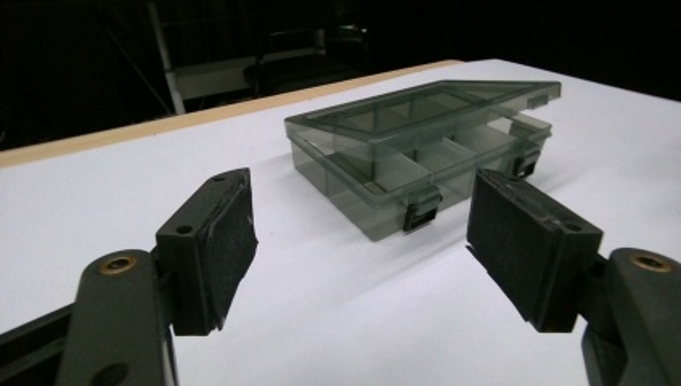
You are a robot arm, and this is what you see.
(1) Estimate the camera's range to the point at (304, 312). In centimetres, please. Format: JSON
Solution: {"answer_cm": 20.0}
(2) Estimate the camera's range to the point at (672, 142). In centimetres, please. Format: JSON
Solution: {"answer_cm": 36.2}
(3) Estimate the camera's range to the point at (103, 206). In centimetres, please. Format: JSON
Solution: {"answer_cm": 28.5}
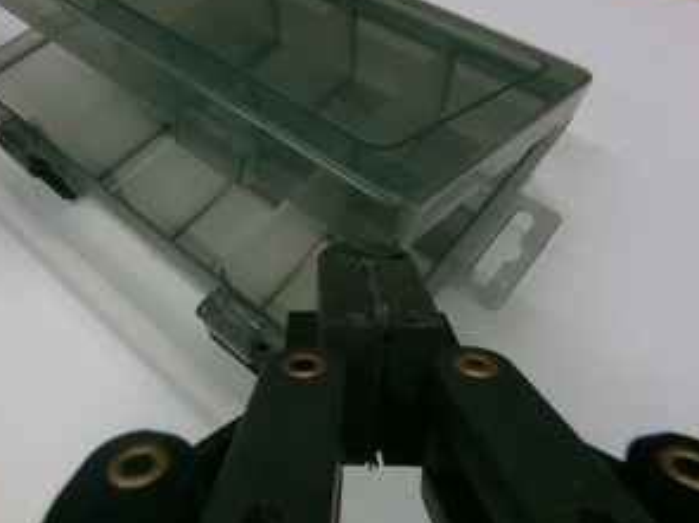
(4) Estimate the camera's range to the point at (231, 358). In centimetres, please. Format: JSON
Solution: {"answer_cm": 17.6}
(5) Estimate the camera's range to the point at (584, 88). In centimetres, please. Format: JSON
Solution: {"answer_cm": 18.2}
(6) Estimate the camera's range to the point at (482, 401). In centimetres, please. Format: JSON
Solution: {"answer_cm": 6.5}
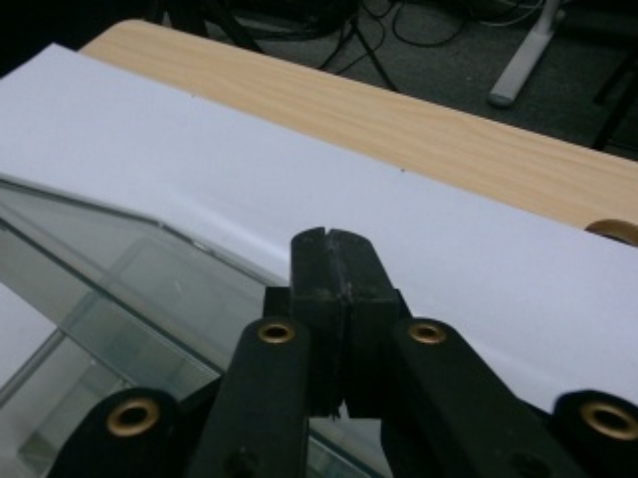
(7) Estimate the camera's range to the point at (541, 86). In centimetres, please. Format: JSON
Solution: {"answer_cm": 134.2}
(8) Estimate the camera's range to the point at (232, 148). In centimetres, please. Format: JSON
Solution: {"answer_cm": 33.8}
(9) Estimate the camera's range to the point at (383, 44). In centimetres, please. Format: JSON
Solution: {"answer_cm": 150.7}
